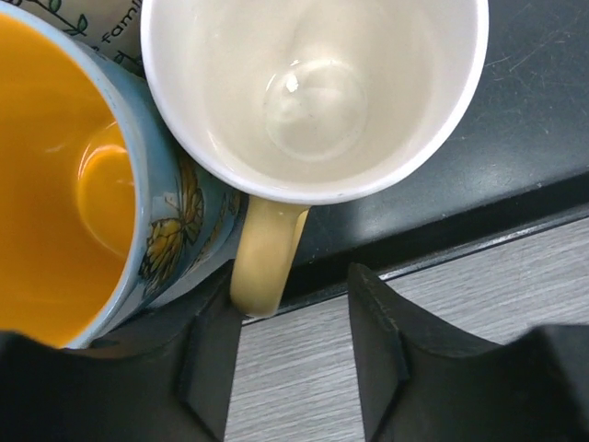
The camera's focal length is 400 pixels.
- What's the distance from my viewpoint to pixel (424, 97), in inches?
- Close to 4 inches.
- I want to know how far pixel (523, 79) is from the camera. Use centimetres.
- It's about 18 centimetres away.
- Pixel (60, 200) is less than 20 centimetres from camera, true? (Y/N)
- Y.
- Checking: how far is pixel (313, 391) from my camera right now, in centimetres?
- It's roughly 20 centimetres from the lens.
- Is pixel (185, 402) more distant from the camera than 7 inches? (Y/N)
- N.
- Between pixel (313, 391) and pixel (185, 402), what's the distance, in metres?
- ~0.14 metres
